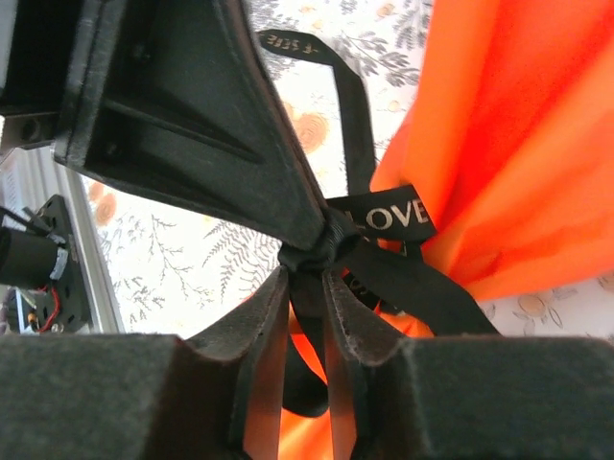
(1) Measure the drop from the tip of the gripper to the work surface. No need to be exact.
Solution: around 5 in
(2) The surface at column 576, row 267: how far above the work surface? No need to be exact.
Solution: around 2 in
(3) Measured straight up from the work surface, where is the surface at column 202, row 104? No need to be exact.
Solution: around 7 in
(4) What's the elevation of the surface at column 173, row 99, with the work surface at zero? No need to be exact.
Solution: around 7 in
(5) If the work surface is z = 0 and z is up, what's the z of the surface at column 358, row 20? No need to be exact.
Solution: around 0 in
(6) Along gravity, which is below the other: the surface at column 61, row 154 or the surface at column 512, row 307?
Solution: the surface at column 512, row 307
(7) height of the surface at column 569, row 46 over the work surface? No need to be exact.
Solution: around 3 in
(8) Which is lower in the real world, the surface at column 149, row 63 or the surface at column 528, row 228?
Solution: the surface at column 528, row 228
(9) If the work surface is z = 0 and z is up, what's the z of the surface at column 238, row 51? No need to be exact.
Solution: around 7 in
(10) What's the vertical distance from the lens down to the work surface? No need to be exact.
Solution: around 10 in
